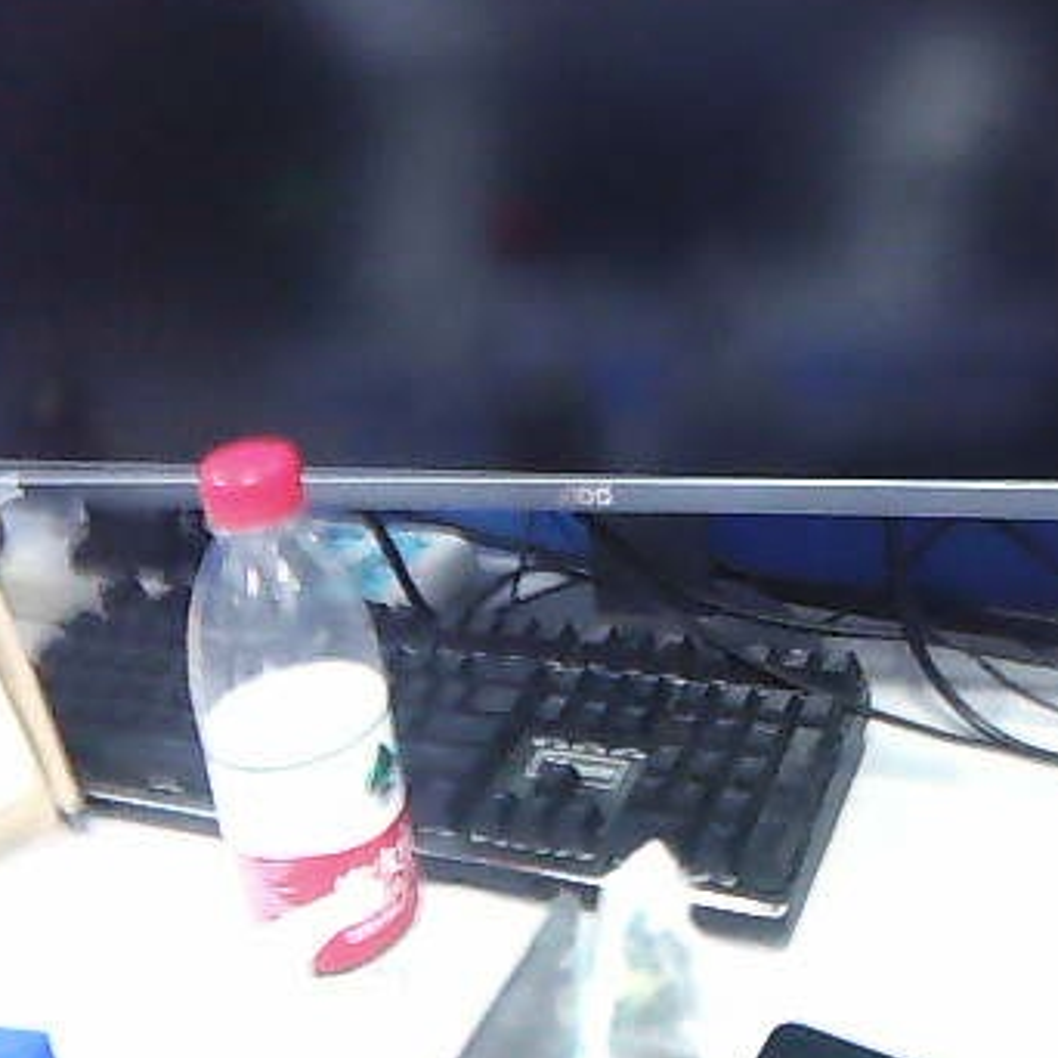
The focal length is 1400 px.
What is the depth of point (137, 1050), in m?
0.529
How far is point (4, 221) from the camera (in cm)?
62.3
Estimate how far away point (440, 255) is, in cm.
59.1
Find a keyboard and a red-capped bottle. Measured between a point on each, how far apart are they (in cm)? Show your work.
Keyboard: pixel (567, 740), depth ≈ 61.7 cm
Red-capped bottle: pixel (292, 703), depth ≈ 47.4 cm
Offset in the image plane ≈ 9.1 cm
Depth offset = 61.7 - 47.4 = 14.3 cm
Total distance = √(offset in the image plane² + depth offset²) = √(9.1² + 14.3²) = 16.9 cm
